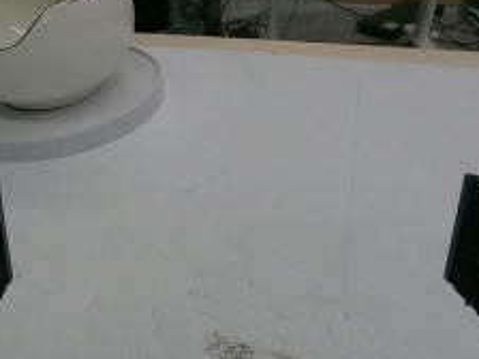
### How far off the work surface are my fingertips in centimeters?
I'd estimate 9.4 cm.

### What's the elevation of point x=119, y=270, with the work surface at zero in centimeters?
It's 0.0 cm up.

